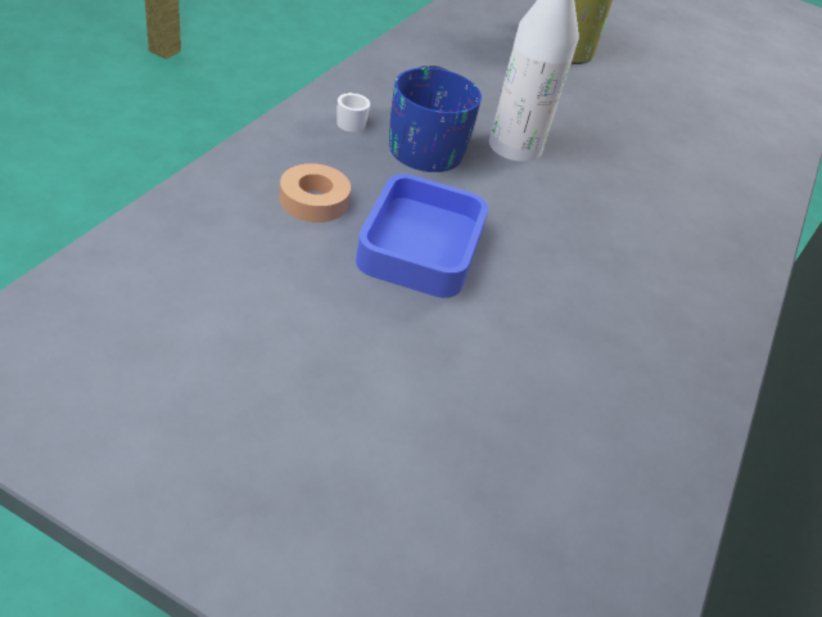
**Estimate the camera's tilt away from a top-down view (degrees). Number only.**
46

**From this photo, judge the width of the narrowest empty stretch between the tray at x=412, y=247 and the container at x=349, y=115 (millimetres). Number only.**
116

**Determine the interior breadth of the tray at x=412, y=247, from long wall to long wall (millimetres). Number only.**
84

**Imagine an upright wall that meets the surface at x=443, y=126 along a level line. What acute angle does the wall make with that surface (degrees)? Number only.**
1

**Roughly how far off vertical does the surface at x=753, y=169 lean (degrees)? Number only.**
90

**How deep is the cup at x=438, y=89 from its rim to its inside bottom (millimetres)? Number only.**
67

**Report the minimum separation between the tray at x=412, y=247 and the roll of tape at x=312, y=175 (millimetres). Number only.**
29

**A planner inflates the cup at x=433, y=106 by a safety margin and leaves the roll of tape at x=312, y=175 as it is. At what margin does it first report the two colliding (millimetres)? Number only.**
80

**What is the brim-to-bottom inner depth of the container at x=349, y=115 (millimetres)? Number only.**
23

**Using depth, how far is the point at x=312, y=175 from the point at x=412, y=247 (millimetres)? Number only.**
122

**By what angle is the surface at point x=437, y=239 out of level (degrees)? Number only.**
0

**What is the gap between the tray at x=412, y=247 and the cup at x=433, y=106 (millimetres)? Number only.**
50

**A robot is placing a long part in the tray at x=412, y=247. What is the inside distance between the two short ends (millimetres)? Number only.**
108

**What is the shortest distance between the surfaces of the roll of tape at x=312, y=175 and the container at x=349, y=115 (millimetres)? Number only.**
96

